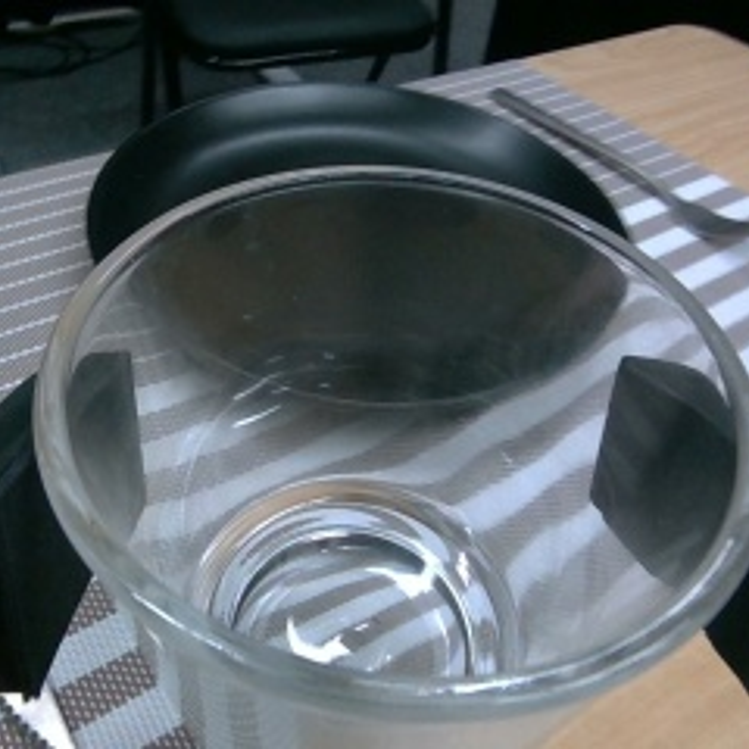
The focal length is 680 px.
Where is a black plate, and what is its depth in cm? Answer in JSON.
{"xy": [263, 132], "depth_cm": 31.9}
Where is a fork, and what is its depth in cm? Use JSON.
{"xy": [713, 226], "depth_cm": 32.3}
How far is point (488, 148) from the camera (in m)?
0.32
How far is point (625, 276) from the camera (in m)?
0.09
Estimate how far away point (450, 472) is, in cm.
13.5
